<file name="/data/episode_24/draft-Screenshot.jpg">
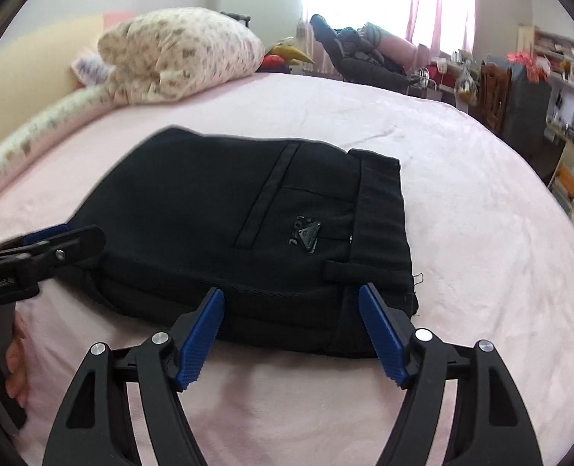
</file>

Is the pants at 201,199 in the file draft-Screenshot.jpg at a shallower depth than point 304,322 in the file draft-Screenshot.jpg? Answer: no
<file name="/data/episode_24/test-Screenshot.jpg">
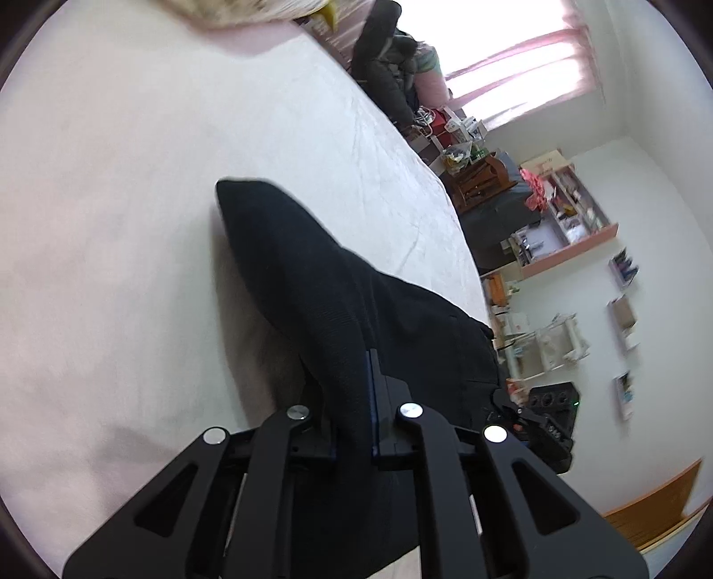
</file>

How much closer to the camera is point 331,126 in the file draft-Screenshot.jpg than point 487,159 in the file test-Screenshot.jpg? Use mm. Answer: 1320
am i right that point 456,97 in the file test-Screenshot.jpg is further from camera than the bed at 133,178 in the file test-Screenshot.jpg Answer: yes
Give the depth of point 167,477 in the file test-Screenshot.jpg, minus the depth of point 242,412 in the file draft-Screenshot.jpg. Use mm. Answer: -56
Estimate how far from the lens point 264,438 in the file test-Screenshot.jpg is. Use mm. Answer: 66
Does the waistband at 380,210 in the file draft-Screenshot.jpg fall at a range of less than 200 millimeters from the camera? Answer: yes
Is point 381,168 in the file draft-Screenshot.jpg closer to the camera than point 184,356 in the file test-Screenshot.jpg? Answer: no
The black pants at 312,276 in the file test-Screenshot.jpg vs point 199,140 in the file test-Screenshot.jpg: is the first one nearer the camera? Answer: yes
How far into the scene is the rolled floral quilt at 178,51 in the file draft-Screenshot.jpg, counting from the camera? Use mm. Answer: 481
